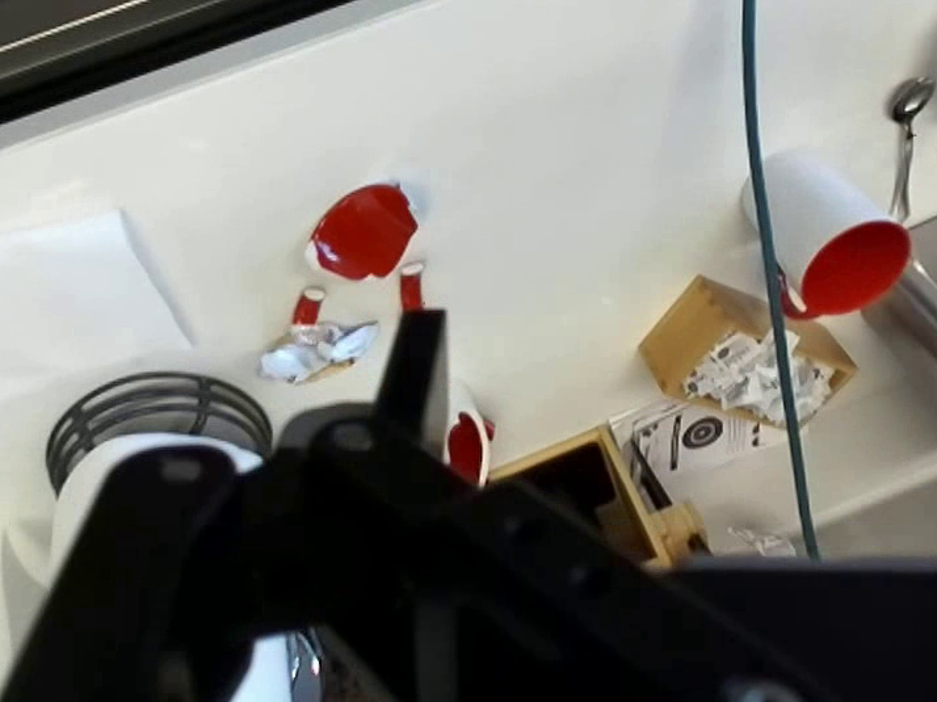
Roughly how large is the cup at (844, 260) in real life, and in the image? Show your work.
True size ≈ 10.8 cm
Endpoints: (830, 168), (852, 310)
Apparent size = √((852 - 830)² + (310 - 168)²) = 144 px
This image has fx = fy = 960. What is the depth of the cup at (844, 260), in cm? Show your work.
Distance = focal length × true size / apparent size = 960 × 10.8 / 144 = 72.0 cm
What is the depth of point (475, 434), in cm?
77.9
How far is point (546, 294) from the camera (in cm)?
78.2
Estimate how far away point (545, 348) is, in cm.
82.0
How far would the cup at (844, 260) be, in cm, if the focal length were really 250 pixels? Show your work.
Distance = focal length × true size / apparent size = 250 × 10.8 / 144 = 18.8 cm
